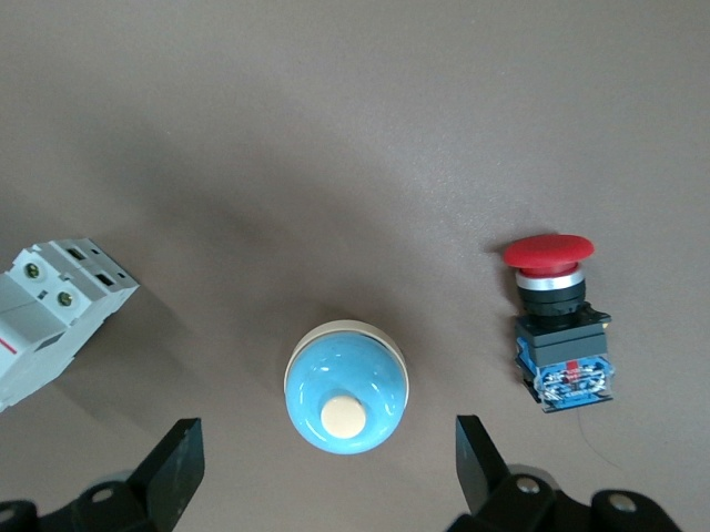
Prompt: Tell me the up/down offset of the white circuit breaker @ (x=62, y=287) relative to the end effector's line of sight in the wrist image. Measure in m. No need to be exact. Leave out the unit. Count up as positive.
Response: 0.05

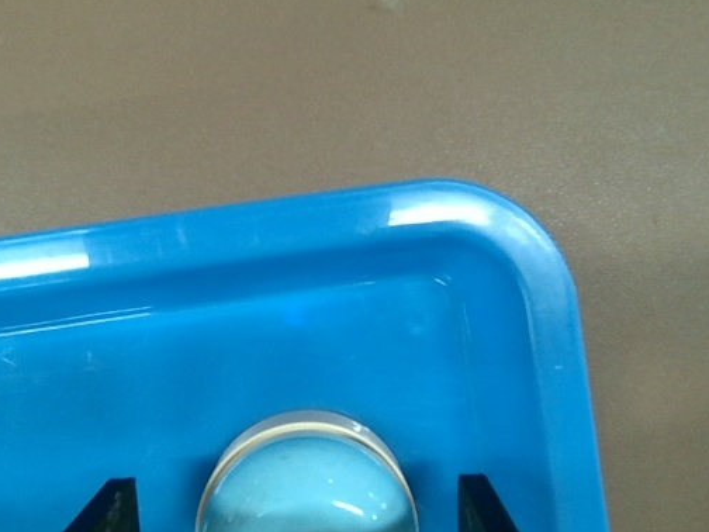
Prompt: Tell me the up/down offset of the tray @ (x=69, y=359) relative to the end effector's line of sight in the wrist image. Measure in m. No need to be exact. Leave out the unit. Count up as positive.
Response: 0.04

